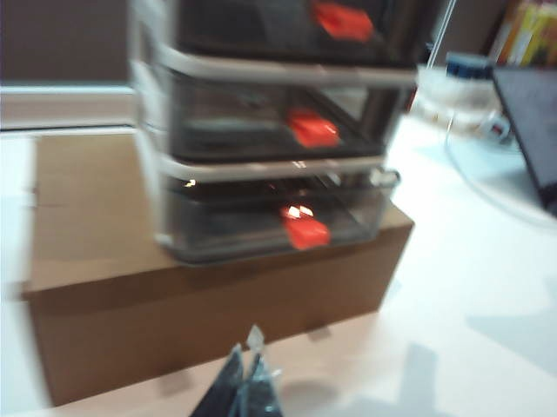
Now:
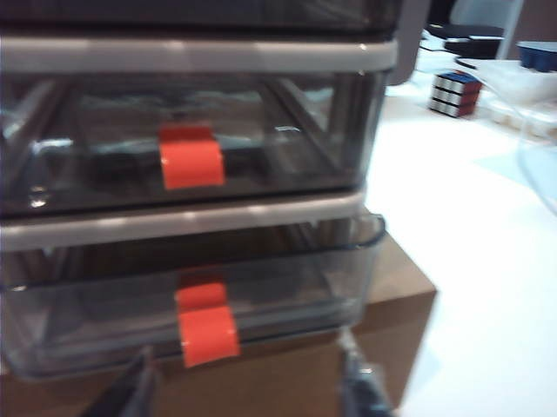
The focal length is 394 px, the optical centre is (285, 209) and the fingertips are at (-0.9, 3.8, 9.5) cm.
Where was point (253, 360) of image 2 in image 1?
[304, 265]
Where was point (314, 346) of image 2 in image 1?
[340, 257]
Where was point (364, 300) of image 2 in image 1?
[377, 226]
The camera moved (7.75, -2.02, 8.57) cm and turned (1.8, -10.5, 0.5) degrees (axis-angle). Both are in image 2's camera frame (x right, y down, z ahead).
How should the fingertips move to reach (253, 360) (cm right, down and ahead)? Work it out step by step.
In image 1: (304, 265)
Lens distortion: small
With the camera's turn undone = (304, 265) rotated by (-1.8, 10.5, -0.5) degrees = (379, 279)
Disparity in x = 379 − 253 = 126 px
Pixels from centre = 379 − 285 = 94 px
Depth = (focal length × move right − pixels from centre × move ahead) / disparity = (394 × 7.75 − 94 × 8.57) / 126 = (3053.5 − 805.58) / 126 = 2247.92 / 126 = 17.8 cm
Right of the camera = (x − centre x) × depth / focal length = (253 − 285) × 17.8 / 394 = -1.4 cm
Down from the camera = (y − centre y) × depth / focal length = (360 − 209) × 17.8 / 394 = 6.8 cm
Offset = (right, down, depth) − fingertips = (-1.4, 6.8, 17.8) − (-0.9, 3.8, 9.5) = (-0.5, 3.0, 8.3) cm
Between the fingers? no
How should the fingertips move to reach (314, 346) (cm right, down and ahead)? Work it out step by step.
In image 1: (340, 257)
Lens distortion: small
With the camera's turn undone = (340, 257) rotated by (-1.8, 10.5, -0.5) degrees = (417, 271)
Disparity in x = 417 − 314 = 103 px
Pixels from centre = 417 − 285 = 132 px
Depth = (focal length × move right − pixels from centre × move ahead) / disparity = (394 × 7.75 − 132 × 8.57) / 103 = (3053.5 − 1131.24) / 103 = 1922.26 / 103 = 18.7 cm
Right of the camera = (x − centre x) × depth / focal length = (314 − 285) × 18.7 / 394 = 1.4 cm
Down from the camera = (y − centre y) × depth / focal length = (346 − 209) × 18.7 / 394 = 6.5 cm
Offset = (right, down, depth) − fingertips = (1.4, 6.5, 18.7) − (-0.9, 3.8, 9.5) = (2.3, 2.7, 9.2) cm
Between the fingers? no
